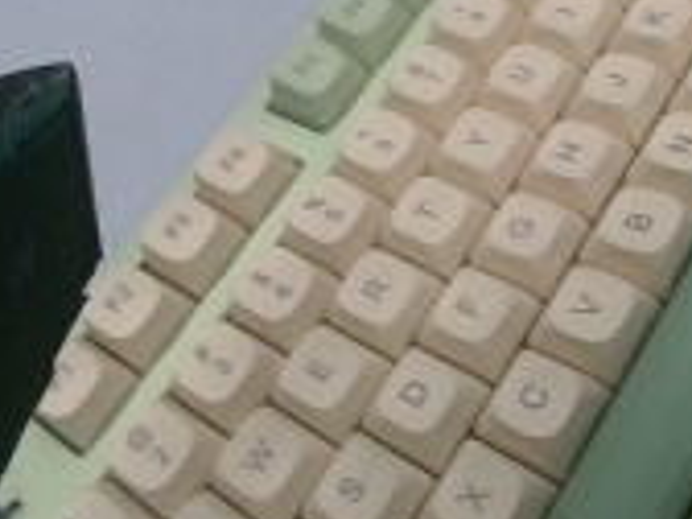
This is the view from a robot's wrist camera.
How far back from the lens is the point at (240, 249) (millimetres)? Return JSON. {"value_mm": 193}
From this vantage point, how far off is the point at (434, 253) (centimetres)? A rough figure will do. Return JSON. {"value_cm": 17}
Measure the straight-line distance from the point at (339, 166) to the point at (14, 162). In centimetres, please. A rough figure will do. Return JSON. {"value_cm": 11}
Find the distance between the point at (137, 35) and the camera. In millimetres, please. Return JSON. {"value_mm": 301}
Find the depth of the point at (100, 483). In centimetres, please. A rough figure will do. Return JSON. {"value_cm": 17}
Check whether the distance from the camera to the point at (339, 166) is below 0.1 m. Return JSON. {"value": false}
